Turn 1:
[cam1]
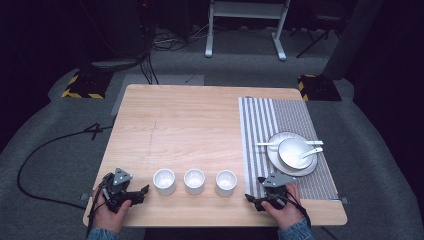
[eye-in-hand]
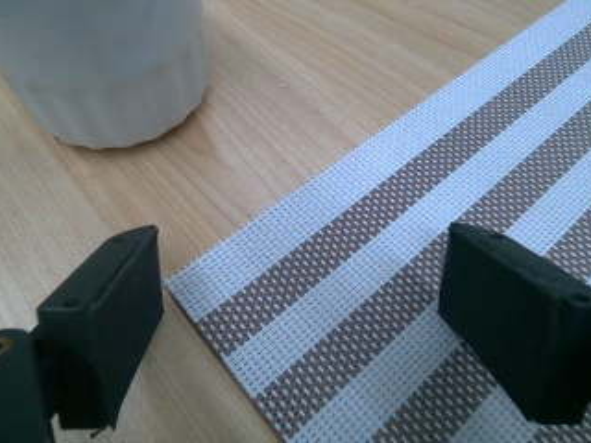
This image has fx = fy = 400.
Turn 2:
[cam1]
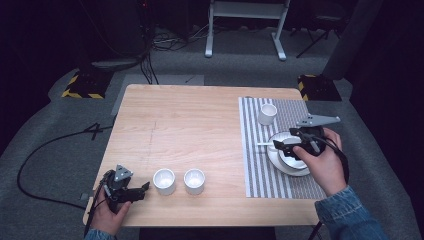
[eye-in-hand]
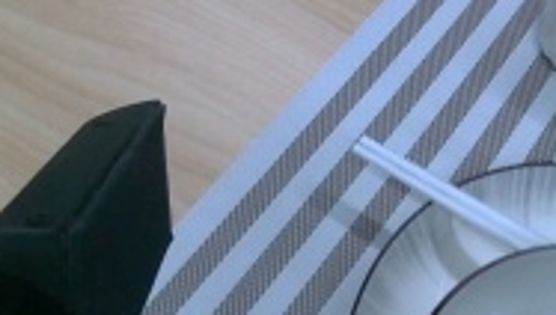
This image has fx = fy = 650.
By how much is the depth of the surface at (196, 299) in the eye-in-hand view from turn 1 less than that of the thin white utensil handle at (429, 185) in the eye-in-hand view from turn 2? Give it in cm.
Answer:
15.0 cm.
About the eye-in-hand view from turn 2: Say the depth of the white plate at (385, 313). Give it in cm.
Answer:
About 24.0 cm.
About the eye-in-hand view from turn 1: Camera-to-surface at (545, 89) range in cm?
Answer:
About 15.2 cm.
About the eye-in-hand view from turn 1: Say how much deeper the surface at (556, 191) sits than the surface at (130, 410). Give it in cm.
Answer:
About 3.9 cm.
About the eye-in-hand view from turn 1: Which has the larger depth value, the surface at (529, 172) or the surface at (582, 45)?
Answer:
The surface at (582, 45).
